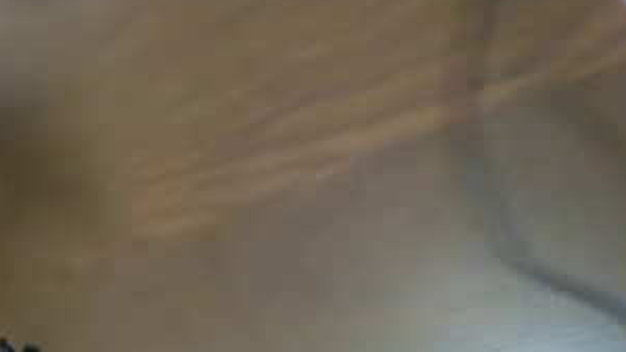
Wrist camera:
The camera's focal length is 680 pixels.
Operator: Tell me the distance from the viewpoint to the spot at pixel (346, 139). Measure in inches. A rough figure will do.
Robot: 18
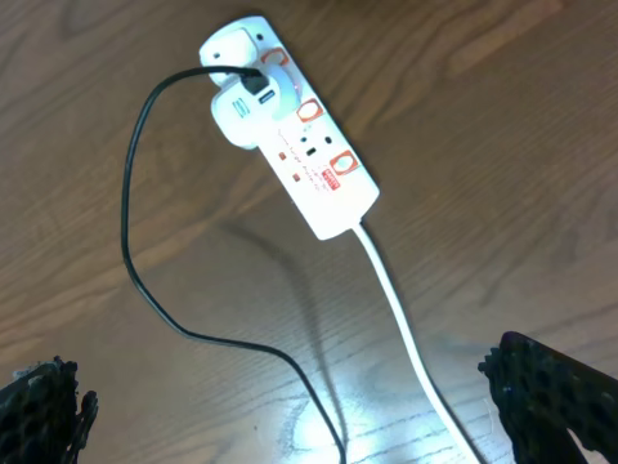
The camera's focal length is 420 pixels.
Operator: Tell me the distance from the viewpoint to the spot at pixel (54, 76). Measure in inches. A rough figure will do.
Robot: 16
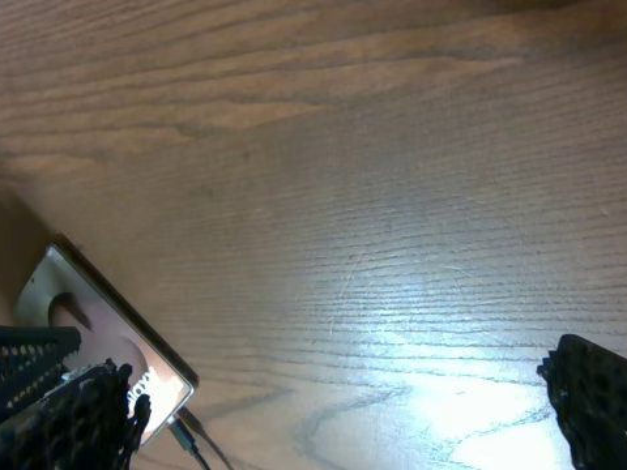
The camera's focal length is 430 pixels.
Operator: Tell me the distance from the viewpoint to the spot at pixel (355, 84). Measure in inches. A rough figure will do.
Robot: 9
